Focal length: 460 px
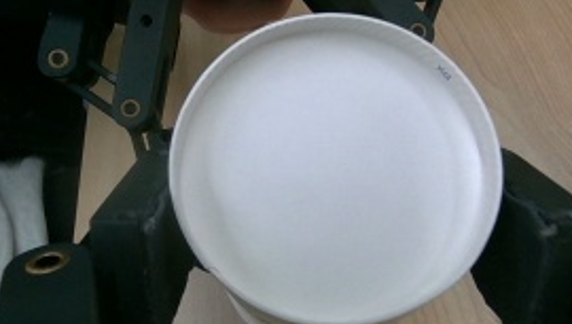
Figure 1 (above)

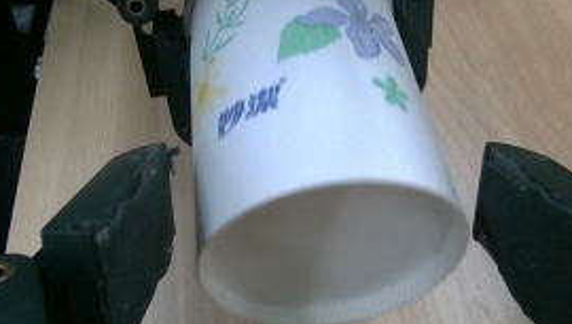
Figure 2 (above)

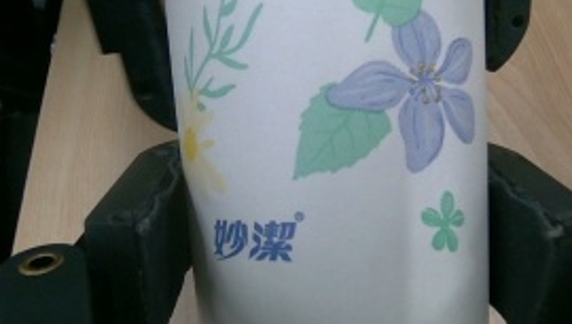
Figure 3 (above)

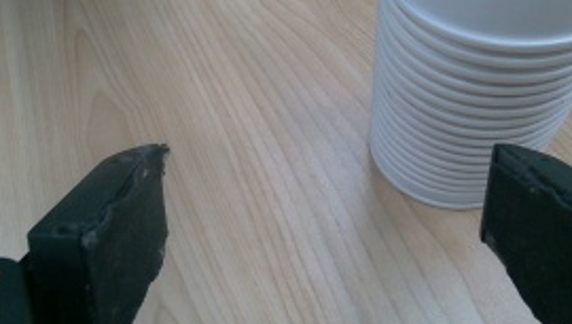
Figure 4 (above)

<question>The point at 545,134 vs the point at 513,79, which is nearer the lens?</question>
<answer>the point at 513,79</answer>
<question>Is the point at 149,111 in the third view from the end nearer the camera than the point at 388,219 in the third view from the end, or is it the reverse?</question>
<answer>the point at 388,219 in the third view from the end</answer>
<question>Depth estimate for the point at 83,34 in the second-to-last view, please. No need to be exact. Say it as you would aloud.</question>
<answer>twelve inches</answer>
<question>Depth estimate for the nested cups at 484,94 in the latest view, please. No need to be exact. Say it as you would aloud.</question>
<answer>five inches</answer>
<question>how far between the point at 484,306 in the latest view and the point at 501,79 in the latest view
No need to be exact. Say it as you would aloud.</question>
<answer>four inches</answer>
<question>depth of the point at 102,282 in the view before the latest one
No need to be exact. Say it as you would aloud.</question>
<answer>three inches</answer>
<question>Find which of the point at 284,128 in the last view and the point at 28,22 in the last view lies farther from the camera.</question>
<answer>the point at 28,22 in the last view</answer>
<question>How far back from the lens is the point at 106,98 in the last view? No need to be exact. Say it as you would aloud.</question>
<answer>ten inches</answer>
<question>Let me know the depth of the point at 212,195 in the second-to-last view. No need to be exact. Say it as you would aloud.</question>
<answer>three inches</answer>
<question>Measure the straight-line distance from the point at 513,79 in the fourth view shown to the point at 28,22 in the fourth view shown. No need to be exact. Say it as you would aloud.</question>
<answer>twelve inches</answer>
